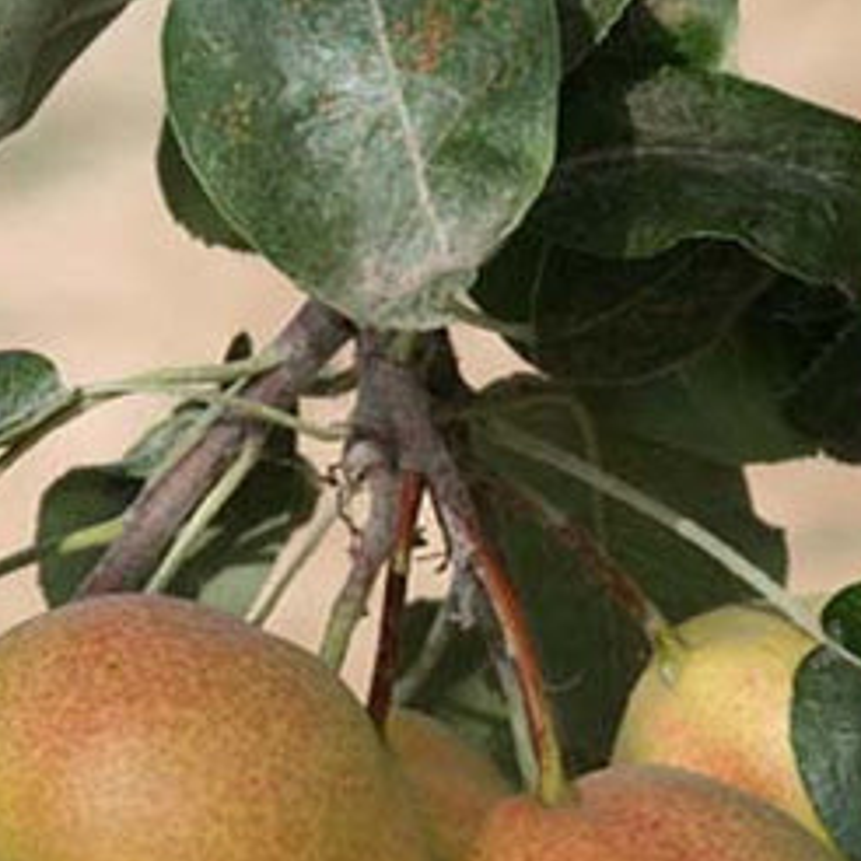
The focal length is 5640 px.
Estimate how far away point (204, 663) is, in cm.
58.2
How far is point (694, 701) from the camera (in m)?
0.635
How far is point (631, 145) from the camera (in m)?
0.609
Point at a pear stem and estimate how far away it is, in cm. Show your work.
Location: (470, 547)
Opposite edges: (372, 337), (572, 799)
Apparent span = √((572 - 372)² + (799 - 337)²) = 503 px
Physical span ≈ 5.6 cm
Distance from the camera = focal length · physical span / apparent span = 5640 · 5.6 / 503 = 62.8 cm
